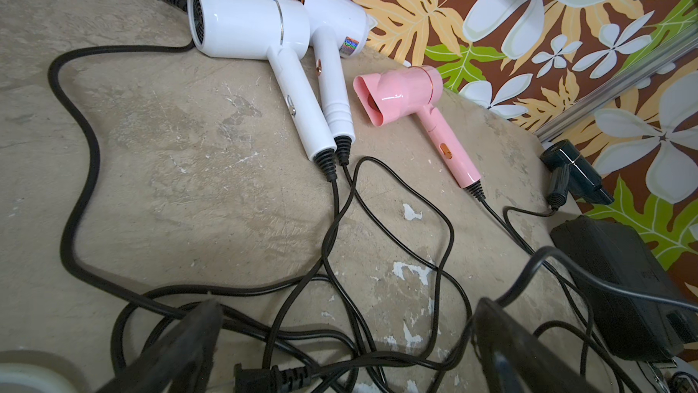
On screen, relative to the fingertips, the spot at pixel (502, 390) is lower.
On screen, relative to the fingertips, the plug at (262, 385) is lower.
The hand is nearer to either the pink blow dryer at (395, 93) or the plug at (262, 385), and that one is the plug.
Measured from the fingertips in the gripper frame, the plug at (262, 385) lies 5.1 cm to the left, 8.4 cm down and 1.8 cm forward.
